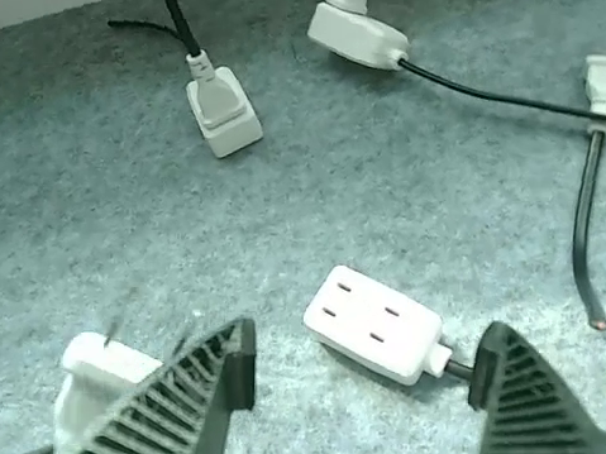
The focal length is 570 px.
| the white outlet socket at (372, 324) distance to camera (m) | 0.22 |
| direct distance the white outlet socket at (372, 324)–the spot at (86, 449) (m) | 0.15 |
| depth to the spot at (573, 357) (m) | 0.21 |
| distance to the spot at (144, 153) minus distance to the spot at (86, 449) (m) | 0.26 |
